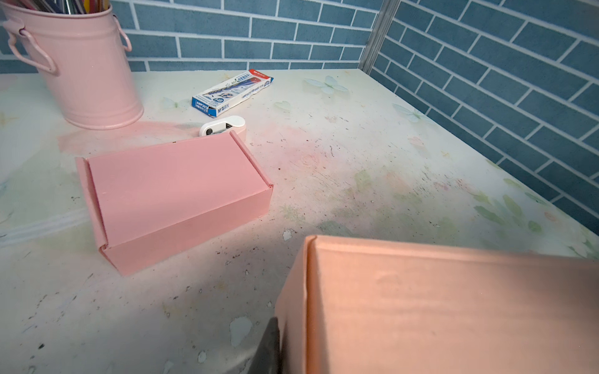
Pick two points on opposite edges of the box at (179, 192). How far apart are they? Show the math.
Actual size ≈ 11.1 cm
Opposite edges: (167, 143), (192, 246)
Apparent size = √((192 - 167)² + (246 - 143)²) = 106 px
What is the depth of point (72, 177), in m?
0.234
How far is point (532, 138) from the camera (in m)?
0.475
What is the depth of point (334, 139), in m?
0.398
